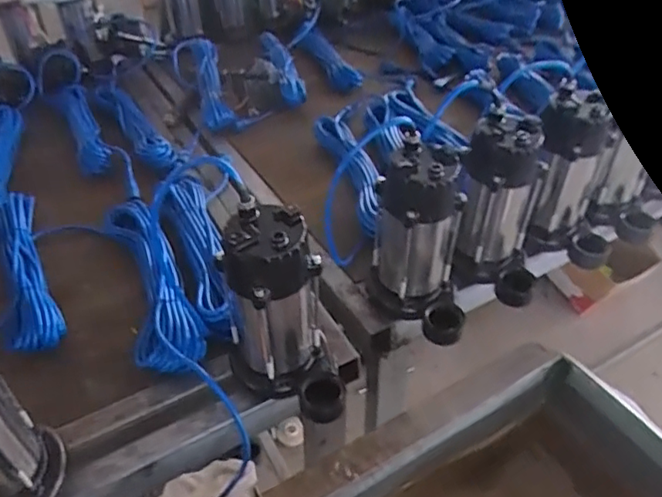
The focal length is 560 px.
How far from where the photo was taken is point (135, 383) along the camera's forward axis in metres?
0.72

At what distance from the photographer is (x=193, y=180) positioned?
96.8 centimetres

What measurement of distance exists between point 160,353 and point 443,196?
0.40 meters

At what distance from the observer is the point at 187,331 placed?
712mm

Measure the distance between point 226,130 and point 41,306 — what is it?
53.1 centimetres

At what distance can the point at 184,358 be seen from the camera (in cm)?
69.3

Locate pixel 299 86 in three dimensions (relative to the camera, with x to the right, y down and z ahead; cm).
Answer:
(-6.8, -35.0, 121.9)

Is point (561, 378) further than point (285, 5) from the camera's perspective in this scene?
No

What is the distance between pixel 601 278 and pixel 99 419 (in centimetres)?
149.2

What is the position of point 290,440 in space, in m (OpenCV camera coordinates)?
(-0.108, 0.511, 1.500)

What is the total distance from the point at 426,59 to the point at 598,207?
0.63 metres

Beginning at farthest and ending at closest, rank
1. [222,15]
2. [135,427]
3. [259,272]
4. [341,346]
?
[222,15] → [341,346] → [135,427] → [259,272]

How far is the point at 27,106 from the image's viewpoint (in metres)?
1.16

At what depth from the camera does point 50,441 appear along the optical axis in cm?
61.8

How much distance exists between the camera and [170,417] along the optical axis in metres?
0.68

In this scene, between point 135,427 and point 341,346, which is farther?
point 341,346

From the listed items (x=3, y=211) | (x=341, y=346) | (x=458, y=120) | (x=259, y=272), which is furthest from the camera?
(x=458, y=120)

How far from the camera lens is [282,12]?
1.58m

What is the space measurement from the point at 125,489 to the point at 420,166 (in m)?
0.51

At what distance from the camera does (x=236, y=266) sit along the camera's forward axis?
0.56m

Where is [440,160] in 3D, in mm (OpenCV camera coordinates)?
(133, -108, 685)

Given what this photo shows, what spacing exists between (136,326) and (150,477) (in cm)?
21.1
